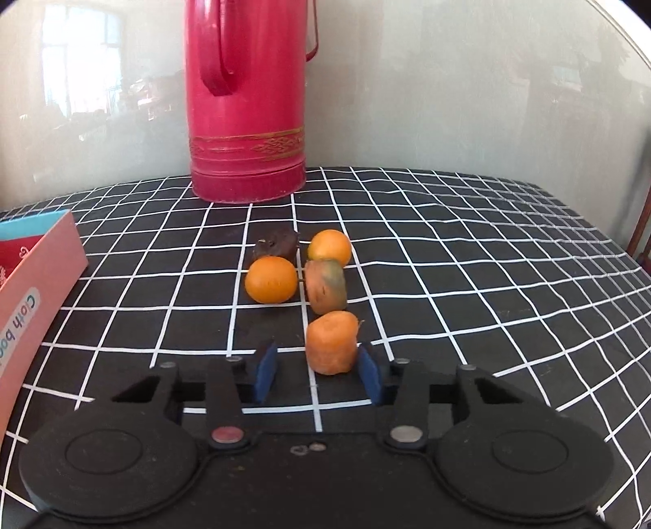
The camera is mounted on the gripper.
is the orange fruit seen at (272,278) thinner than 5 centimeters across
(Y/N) Y
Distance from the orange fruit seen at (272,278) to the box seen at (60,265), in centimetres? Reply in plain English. The distance of the box seen at (60,265) from the orange fruit seen at (272,278) is about 18 centimeters.
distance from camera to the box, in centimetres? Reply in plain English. The camera is separated from the box by 17 centimeters.
